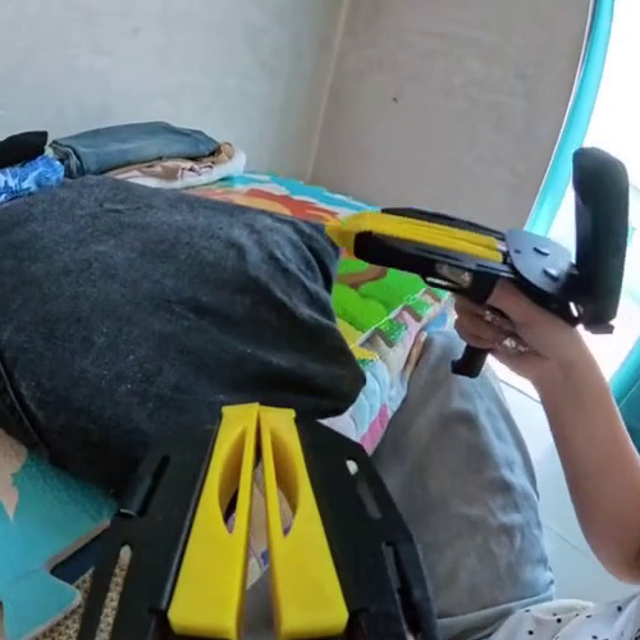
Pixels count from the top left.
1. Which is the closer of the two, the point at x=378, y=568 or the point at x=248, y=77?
The point at x=378, y=568.
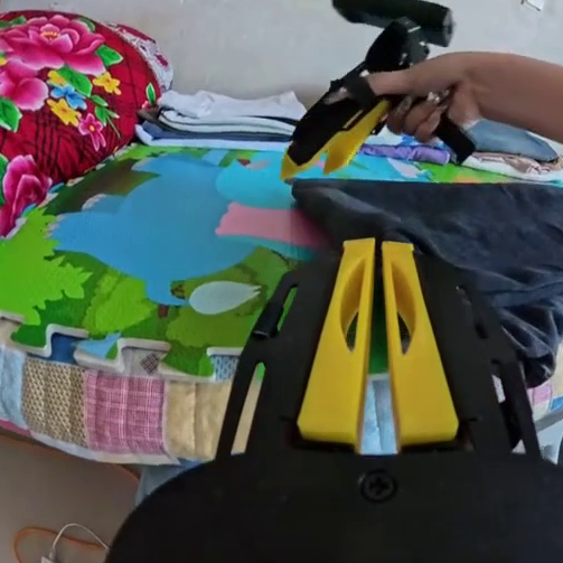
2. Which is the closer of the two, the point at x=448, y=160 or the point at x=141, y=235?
The point at x=141, y=235.
